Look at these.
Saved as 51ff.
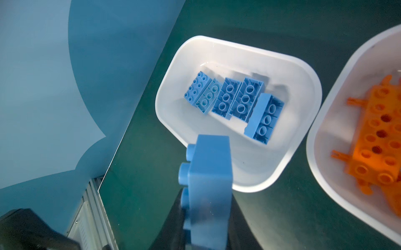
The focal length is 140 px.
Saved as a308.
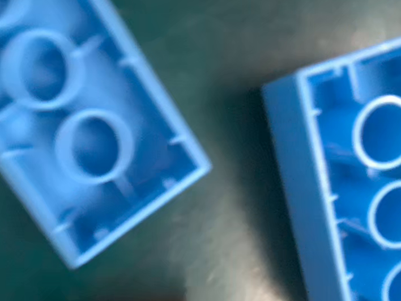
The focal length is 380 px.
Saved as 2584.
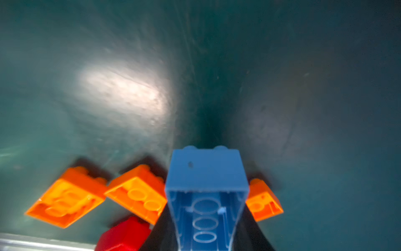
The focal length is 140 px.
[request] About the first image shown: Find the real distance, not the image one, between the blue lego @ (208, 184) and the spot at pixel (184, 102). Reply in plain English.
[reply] Estimated: 0.248m.
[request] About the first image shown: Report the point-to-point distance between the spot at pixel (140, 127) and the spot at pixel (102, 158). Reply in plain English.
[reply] 0.187m or so.
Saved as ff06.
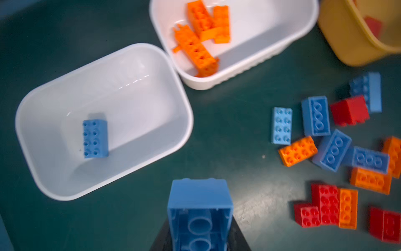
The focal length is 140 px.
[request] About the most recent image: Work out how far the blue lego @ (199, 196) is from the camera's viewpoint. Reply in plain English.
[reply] The blue lego @ (199, 196) sits about 0.072m away.
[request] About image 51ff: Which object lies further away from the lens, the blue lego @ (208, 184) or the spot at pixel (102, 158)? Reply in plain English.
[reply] The more distant is the spot at pixel (102, 158).
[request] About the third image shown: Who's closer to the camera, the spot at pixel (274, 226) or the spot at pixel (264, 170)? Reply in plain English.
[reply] The spot at pixel (264, 170) is closest.
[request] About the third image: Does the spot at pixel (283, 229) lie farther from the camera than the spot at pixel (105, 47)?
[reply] yes
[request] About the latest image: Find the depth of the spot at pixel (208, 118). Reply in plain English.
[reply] 0.270m.
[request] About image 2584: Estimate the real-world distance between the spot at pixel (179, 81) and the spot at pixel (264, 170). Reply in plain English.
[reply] Best guess: 0.094m.
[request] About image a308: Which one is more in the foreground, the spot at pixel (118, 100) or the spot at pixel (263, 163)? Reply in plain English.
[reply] Should be the spot at pixel (118, 100).
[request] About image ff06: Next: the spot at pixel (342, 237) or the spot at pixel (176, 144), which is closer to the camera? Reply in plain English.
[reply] The spot at pixel (176, 144).
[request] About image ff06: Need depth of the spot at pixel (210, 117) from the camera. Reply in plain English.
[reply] Depth: 0.270m.
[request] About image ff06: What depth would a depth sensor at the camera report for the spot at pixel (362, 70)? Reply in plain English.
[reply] It's roughly 0.276m from the lens.
